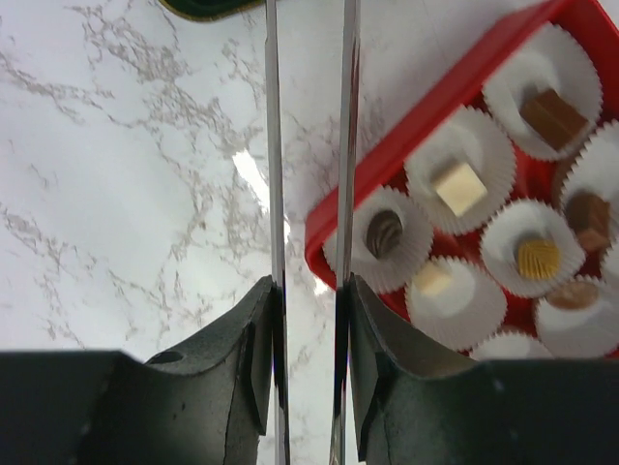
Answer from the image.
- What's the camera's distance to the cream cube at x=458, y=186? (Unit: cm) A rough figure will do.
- Roughly 25 centimetres
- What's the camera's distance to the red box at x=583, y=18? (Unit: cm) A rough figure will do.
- Roughly 19 centimetres
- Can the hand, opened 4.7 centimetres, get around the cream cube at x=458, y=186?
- Yes
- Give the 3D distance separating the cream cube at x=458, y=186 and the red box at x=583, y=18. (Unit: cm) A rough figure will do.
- Roughly 11 centimetres
